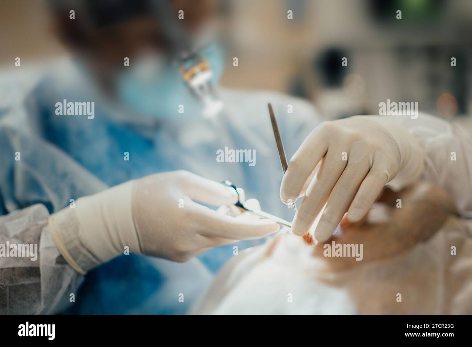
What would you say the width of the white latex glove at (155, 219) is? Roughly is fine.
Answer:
10 centimetres
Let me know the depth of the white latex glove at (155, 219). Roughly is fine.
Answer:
62 centimetres
